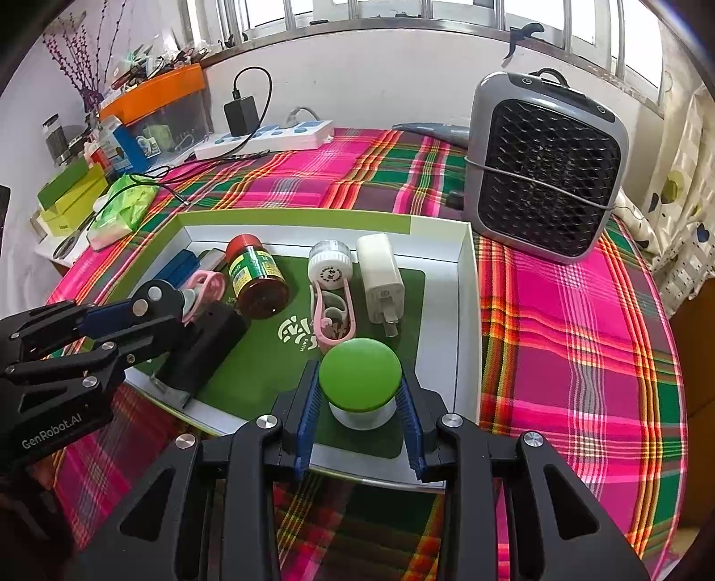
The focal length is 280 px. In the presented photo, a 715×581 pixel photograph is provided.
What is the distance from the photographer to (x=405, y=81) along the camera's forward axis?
0.397 metres

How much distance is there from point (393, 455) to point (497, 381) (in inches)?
2.63

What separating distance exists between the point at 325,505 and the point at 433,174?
0.993ft

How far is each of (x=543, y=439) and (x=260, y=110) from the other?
2.365ft

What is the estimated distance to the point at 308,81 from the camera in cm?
43.8

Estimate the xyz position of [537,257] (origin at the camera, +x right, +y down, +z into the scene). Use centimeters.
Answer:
(14.7, -3.4, 18.5)

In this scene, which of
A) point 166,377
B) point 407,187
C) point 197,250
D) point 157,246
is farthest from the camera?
point 407,187

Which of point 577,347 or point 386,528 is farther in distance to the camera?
point 577,347

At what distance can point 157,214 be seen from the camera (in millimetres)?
285

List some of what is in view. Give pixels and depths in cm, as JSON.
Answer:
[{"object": "white plug", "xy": [380, 277], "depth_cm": 13.3}, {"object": "grey fan heater", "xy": [545, 170], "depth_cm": 12.9}, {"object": "green lid", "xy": [360, 380], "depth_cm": 10.4}, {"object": "black block", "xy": [206, 349], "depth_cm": 13.4}]

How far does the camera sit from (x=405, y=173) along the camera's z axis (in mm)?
276

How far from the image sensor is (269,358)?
147mm

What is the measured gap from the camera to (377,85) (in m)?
0.418

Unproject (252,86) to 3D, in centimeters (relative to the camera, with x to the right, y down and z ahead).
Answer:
(-24.0, -49.5, 45.9)

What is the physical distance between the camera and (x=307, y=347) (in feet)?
0.491

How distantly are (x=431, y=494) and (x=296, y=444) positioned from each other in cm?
7.3

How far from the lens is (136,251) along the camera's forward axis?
0.782ft

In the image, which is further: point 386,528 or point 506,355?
point 506,355
